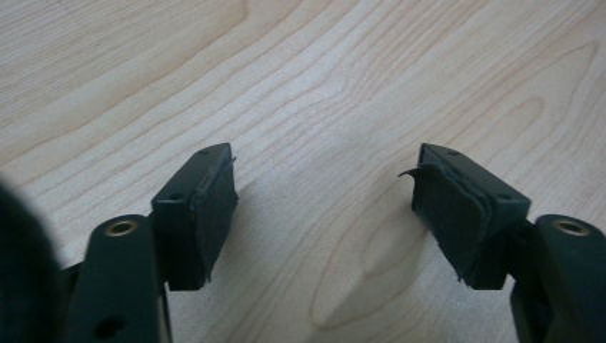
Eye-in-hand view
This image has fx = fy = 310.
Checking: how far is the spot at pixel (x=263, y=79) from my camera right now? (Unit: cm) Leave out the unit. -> 13.4
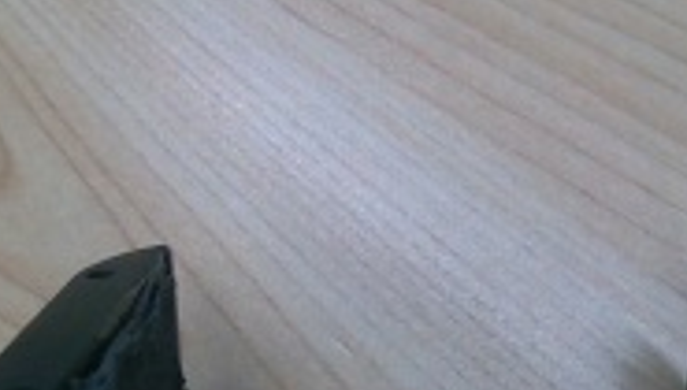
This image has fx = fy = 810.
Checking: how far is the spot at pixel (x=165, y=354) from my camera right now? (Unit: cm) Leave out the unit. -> 8.5
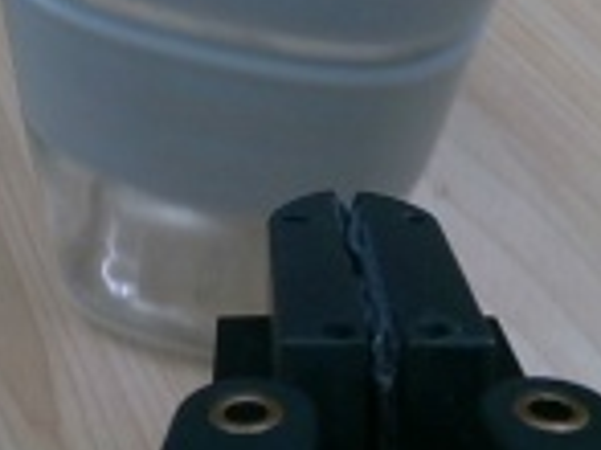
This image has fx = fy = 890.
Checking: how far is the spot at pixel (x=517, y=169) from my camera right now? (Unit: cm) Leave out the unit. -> 24.3
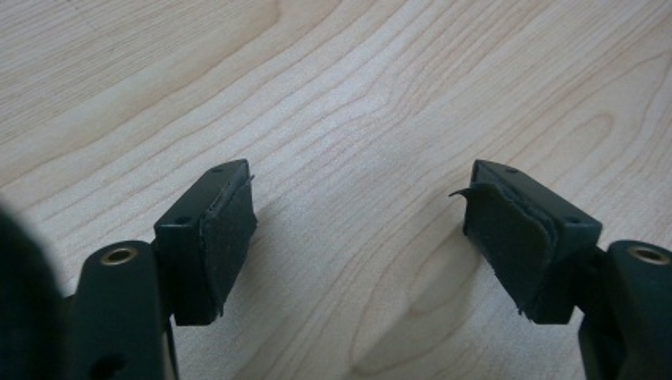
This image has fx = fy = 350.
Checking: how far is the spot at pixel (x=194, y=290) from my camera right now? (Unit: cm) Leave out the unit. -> 6.8
